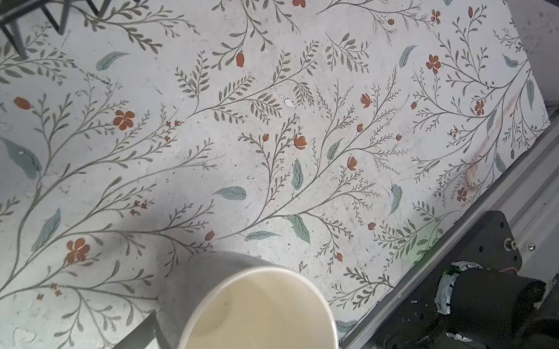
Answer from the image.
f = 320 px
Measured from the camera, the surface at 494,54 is 42.2 cm away.
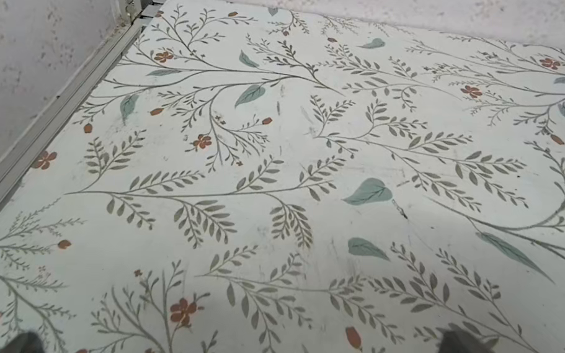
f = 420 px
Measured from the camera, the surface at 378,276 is 24.1 cm away.
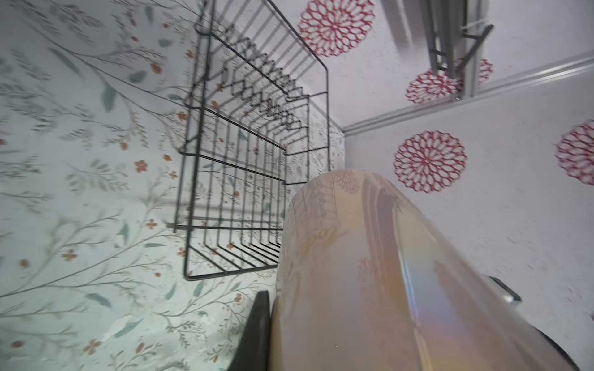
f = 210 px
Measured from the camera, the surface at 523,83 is 58.9 cm away.
